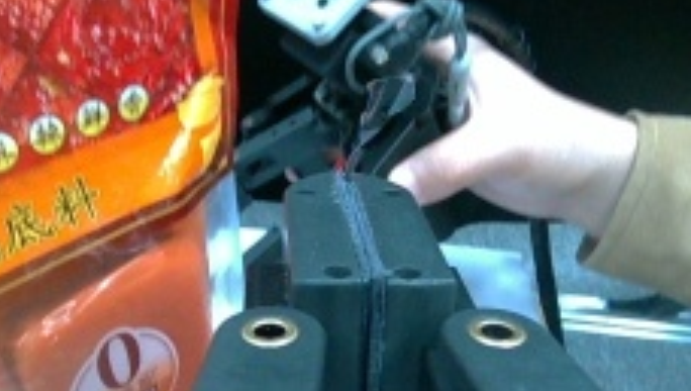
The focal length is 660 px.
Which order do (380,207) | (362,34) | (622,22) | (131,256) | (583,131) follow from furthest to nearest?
(622,22)
(583,131)
(362,34)
(131,256)
(380,207)

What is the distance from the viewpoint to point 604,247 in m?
0.34

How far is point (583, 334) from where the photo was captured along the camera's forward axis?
1.38m

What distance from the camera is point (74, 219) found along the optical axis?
157mm

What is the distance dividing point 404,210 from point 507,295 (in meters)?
0.30

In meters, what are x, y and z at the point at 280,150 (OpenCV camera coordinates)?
(-0.032, -0.021, 0.320)

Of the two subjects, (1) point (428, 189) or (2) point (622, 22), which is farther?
(2) point (622, 22)

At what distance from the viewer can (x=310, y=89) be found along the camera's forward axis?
32.9 centimetres

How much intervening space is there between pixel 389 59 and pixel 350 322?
199mm

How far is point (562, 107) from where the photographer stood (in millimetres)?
320

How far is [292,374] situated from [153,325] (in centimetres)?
12.0

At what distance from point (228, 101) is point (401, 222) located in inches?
3.63

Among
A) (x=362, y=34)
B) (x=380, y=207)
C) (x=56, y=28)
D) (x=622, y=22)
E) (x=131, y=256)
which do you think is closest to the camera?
(x=380, y=207)

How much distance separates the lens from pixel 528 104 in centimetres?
31.2

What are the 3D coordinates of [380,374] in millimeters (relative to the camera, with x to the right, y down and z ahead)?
(5, 25, 91)

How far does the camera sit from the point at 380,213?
11.5 cm

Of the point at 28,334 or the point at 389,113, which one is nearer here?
the point at 28,334

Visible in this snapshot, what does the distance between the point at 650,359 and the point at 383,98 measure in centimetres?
127.3

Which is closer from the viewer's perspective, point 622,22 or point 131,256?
point 131,256

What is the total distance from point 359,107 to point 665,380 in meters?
1.25

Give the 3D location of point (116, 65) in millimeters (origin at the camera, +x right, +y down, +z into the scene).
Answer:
(-55, -31, 157)

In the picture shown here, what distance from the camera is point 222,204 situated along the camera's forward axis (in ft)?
0.65

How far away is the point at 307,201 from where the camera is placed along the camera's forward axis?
4.75 inches
